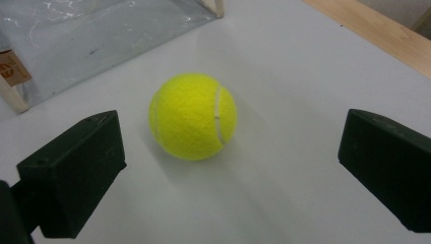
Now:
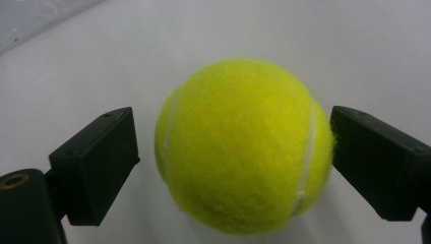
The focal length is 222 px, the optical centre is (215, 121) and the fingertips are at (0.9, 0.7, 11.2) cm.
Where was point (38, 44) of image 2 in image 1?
[68, 93]
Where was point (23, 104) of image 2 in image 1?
[56, 127]
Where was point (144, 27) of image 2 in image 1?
[136, 79]
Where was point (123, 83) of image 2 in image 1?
[123, 109]
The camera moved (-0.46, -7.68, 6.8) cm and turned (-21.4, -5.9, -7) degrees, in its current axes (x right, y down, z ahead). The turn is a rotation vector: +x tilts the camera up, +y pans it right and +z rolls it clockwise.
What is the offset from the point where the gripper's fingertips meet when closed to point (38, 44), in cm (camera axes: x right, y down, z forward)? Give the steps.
Match in image 1: (68, 93)
Lens distortion: small
Corrected for the turn = (68, 93) rotated by (21.4, 5.9, 7) degrees = (91, -14)
Shift in y = -14 - 44 = -58 px
Pixels from centre = -14 - 121 = -135 px
Depth = (focal length * move down - pixels from centre * move ahead) / shift = (222 * (-7.68) - (-135) * 6.8) / (-58) = (-1704.96 - (-918)) / (-58) = -786.96 / (-58) = 13.6 cm
Right of the camera: about -11.0 cm
Down from the camera: about -4.8 cm
From the fingertips = (right, down, depth) - fingertips = (-11.0, -4.8, 13.6) - (0.9, 0.7, 11.2) = (-11.9, -5.5, 2.4) cm
Would closing now pinch that exact spot? no
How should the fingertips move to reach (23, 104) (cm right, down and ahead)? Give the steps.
Match in image 1: (56, 127)
Lens distortion: small
Corrected for the turn = (56, 127) rotated by (21.4, 5.9, 7) degrees = (84, 25)
Shift in y = 25 - 104 = -79 px
Pixels from centre = 25 - 121 = -96 px
Depth = (focal length * move down - pixels from centre * move ahead) / shift = (222 * (-7.68) - (-96) * 6.8) / (-79) = (-1704.96 - (-652.8)) / (-79) = -1052.16 / (-79) = 13.3 cm
Right of the camera = (x - centre x) * depth / focal length = (23 - 215) * 13.3 / 222 = -11.5 cm
Down from the camera = (y - centre y) * depth / focal length = (104 - 121) * 13.3 / 222 = -1.0 cm
From the fingertips = (right, down, depth) - fingertips = (-11.5, -1.0, 13.3) - (0.9, 0.7, 11.2) = (-12.4, -1.7, 2.1) cm
Would closing now pinch that exact spot? no
